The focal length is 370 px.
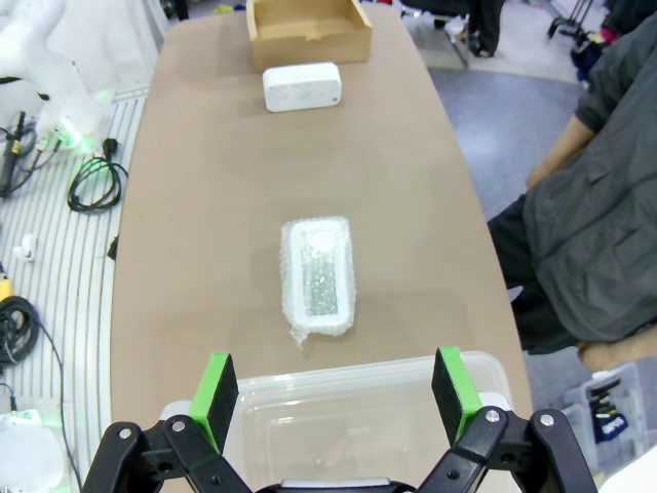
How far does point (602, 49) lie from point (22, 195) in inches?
149.84

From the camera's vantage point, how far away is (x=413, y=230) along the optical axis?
56.3 cm

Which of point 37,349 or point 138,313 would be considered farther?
point 37,349

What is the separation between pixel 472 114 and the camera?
76.36 inches

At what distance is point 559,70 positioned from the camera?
89.67 inches

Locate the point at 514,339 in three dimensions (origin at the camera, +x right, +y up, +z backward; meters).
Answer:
(0.272, -0.126, -0.495)

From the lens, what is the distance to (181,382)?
46.0 cm

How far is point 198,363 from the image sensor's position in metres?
0.472

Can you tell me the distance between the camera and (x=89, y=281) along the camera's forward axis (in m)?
0.650

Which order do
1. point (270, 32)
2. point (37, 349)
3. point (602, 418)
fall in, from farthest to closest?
1. point (602, 418)
2. point (270, 32)
3. point (37, 349)

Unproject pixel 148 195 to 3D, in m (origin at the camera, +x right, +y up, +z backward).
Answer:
(-0.306, 0.098, -0.579)

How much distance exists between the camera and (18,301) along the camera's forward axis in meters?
0.592

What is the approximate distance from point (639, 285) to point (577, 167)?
220 millimetres

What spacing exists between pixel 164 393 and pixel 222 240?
239 millimetres

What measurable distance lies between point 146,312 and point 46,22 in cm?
65.7

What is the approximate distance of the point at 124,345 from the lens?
0.476 meters
